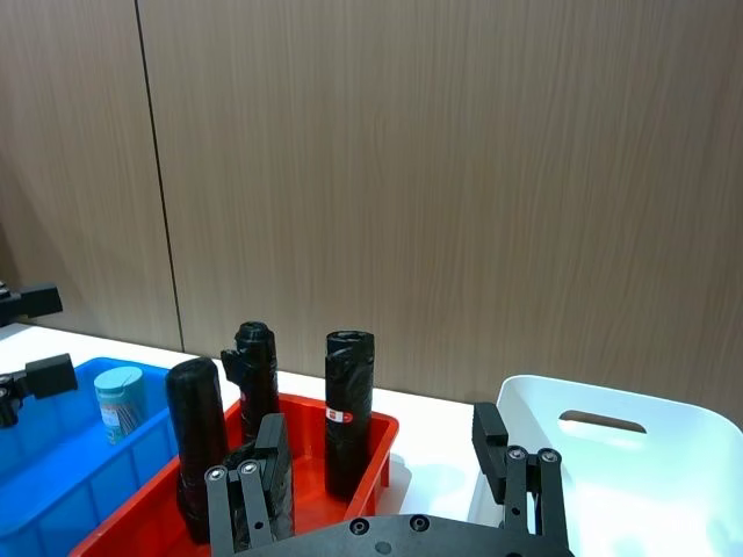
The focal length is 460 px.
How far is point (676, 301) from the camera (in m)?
0.50
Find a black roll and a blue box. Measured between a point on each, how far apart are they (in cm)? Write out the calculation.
Black roll: pixel (350, 360), depth ≈ 41.5 cm
Blue box: pixel (81, 490), depth ≈ 37.9 cm
Difference across the image ≈ 24.6 cm
Depth difference = 41.5 − 37.9 = 3.6 cm
Straight-line distance = √(difference across the image² + depth difference²) = √(24.6² + 3.6²) = 24.9 cm
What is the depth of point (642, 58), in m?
0.43
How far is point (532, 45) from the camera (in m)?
0.46
